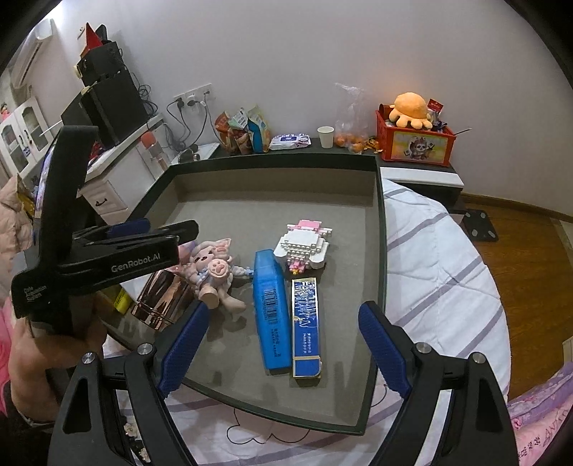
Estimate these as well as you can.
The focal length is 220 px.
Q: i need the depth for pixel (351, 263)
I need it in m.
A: approximately 0.196 meters
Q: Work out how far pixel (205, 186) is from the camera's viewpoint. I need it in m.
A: approximately 0.292 meters
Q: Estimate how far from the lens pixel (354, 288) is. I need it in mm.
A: approximately 180 millimeters
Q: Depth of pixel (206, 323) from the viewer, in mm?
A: approximately 105 millimeters
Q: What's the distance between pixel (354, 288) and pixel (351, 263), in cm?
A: approximately 2.6 centimeters
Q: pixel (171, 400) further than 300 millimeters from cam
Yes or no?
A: no
